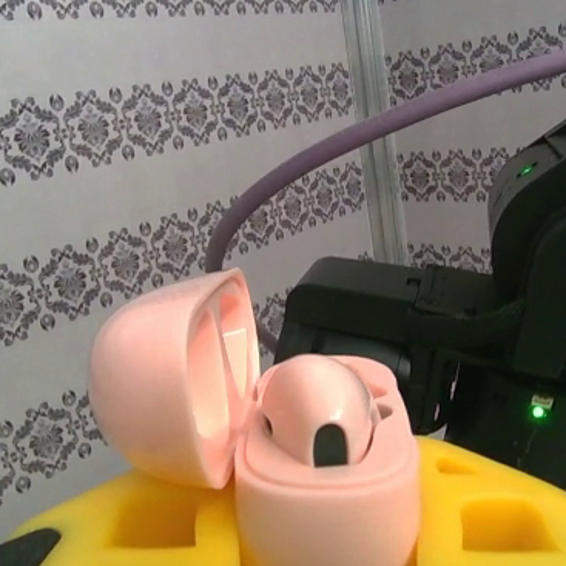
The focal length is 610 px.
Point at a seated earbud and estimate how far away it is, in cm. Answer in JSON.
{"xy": [316, 411], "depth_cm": 6.5}
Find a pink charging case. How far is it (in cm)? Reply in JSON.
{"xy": [179, 400], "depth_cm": 6.4}
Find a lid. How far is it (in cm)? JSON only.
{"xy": [176, 358], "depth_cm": 6.5}
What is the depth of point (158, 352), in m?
0.07
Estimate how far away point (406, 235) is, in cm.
88.7
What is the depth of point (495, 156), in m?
0.76
